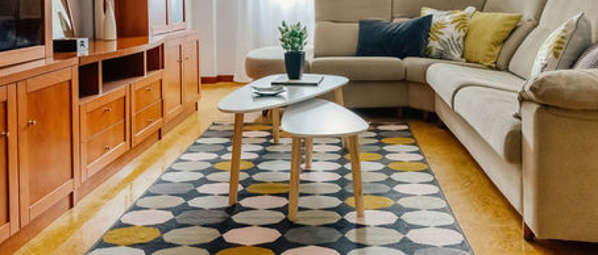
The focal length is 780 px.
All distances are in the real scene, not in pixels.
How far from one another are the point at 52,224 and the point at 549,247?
168 centimetres

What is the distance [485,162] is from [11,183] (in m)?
1.81

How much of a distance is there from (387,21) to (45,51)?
3.03 m

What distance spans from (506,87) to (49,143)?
80.1 inches

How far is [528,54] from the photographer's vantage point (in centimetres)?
411

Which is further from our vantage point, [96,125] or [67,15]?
[67,15]

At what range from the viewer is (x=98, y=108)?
325 cm

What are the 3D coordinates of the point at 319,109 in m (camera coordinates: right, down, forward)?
(0.08, -0.07, 3.13)

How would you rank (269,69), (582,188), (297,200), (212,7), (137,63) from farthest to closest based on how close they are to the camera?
(212,7) > (269,69) > (137,63) > (297,200) > (582,188)

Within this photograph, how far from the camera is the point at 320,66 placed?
4910 millimetres

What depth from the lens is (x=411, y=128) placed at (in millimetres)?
4708

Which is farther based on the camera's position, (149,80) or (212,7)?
(212,7)

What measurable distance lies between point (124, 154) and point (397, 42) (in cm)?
213

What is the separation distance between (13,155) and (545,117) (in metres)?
1.58

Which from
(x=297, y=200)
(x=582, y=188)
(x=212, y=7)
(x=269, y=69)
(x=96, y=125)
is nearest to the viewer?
(x=582, y=188)

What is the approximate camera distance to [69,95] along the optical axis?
2860 mm

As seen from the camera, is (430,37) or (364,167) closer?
(364,167)

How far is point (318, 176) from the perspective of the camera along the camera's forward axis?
11.2 feet

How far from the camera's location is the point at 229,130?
461 centimetres

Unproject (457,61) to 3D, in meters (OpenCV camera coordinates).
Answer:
(1.02, -0.43, 4.95)

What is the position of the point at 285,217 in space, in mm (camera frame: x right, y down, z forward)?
(-49, 322, 2789)

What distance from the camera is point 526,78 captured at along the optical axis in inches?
160

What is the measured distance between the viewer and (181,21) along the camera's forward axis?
215 inches
